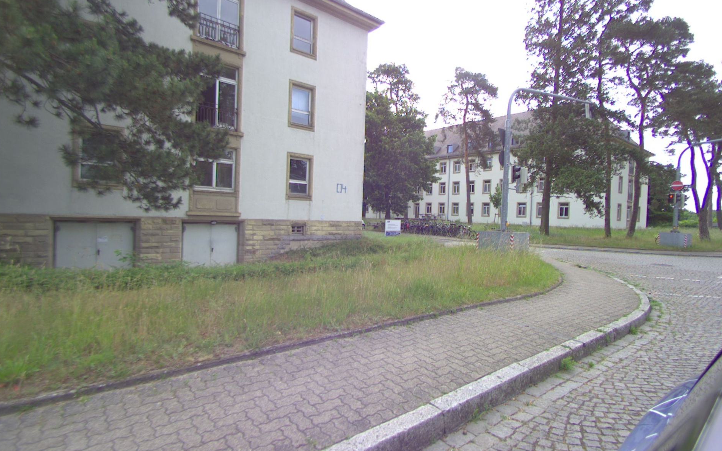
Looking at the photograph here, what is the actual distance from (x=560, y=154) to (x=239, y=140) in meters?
25.0

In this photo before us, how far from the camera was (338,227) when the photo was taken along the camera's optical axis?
67.6ft

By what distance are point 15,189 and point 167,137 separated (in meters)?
6.63

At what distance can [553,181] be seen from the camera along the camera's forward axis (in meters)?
29.9

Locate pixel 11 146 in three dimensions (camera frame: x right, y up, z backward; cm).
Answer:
(-1135, 248, -1214)

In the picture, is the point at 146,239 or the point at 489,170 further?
the point at 489,170

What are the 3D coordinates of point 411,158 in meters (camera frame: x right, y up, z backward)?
(4.49, 5.81, -34.17)

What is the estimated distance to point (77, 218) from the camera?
13434 millimetres

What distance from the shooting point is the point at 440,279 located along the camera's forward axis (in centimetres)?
651

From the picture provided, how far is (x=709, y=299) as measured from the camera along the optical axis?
788 centimetres

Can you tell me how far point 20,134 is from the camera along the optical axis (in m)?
12.3

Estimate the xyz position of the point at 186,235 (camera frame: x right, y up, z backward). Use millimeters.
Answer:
(-7429, -402, -16007)

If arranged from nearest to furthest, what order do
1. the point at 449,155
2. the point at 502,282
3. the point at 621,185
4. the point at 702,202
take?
the point at 502,282 → the point at 702,202 → the point at 621,185 → the point at 449,155

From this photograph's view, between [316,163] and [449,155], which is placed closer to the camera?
[316,163]

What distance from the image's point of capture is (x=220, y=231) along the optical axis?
1696 centimetres

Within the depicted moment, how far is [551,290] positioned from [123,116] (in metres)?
9.21

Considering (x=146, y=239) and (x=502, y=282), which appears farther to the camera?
(x=146, y=239)

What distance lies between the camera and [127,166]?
308 inches

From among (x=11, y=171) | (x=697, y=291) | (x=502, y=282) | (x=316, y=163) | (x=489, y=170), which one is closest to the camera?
(x=502, y=282)

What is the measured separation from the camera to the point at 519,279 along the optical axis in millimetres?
8168

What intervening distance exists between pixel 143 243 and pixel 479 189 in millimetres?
54611

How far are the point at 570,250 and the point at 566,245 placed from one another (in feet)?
13.7

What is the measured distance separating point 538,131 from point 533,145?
1.02 metres
